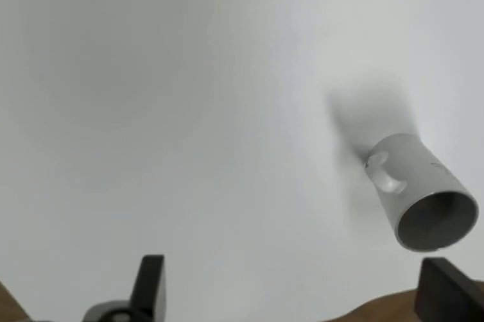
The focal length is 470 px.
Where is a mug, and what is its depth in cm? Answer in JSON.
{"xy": [410, 197], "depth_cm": 46.6}
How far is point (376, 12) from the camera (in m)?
0.473
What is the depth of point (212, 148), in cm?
56.7
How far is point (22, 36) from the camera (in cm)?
48.2
